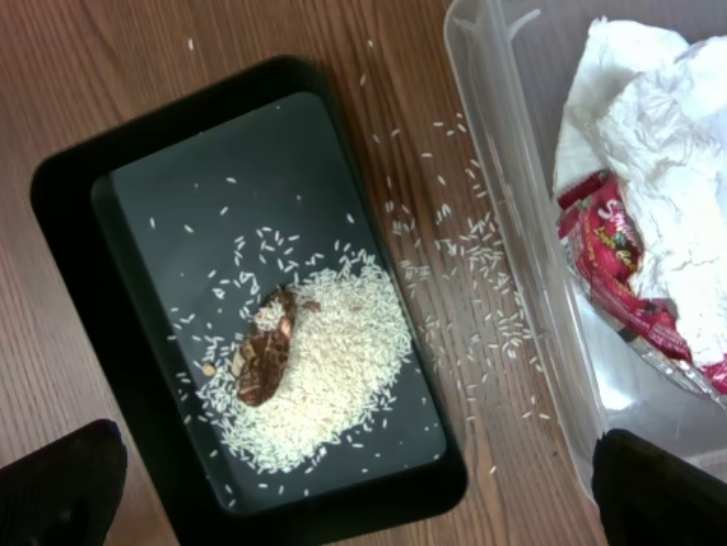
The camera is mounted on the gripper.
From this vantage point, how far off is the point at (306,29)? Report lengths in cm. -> 28.8
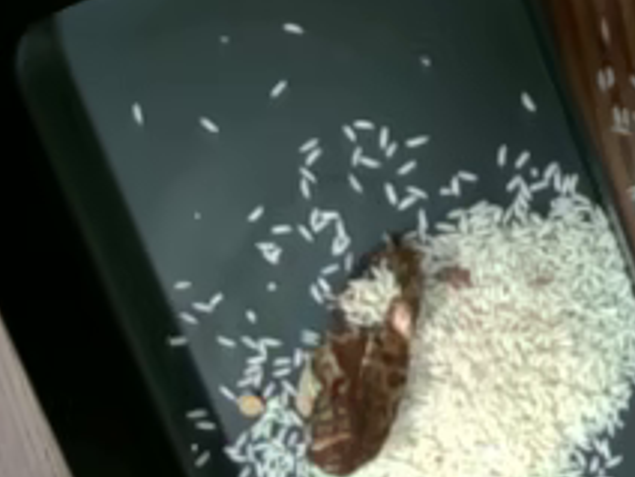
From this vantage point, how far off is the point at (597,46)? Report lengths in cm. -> 28.4
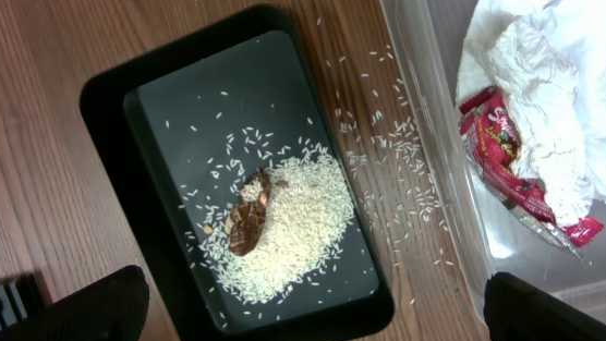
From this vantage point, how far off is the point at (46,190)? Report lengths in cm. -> 35.0
